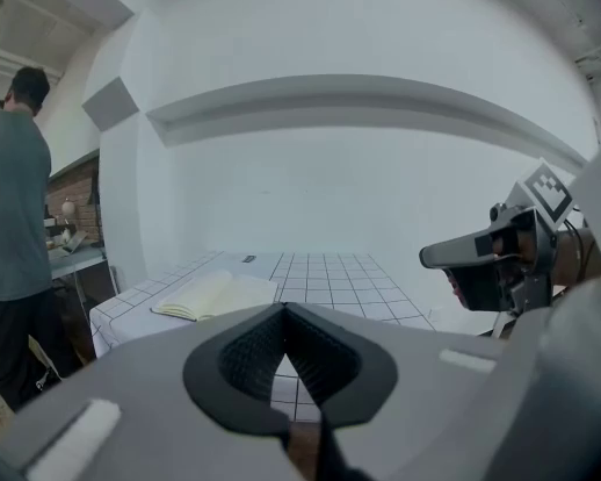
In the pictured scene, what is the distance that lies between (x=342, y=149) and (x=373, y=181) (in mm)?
197

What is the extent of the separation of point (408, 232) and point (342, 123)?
58.9 centimetres

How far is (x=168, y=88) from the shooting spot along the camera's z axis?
0.508m

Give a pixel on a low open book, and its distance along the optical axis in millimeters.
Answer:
(214, 296), 421 millimeters

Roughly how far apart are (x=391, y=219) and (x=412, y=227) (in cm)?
11.8

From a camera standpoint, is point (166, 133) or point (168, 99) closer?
point (168, 99)

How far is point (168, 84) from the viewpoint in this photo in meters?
0.502

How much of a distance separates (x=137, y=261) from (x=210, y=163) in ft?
2.075

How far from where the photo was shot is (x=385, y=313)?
0.381 metres

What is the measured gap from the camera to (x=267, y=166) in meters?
0.734

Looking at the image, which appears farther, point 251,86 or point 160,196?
point 160,196

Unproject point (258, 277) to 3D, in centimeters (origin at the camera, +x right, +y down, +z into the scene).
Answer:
(-14.0, 12.4, 57.3)

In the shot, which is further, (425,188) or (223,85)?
(425,188)

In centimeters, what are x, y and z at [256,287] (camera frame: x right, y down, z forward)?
(-12.1, 13.4, 47.9)

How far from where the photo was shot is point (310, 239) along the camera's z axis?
79.7cm

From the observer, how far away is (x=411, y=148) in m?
0.677

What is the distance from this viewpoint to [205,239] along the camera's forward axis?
0.829m

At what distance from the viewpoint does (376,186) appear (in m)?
0.728
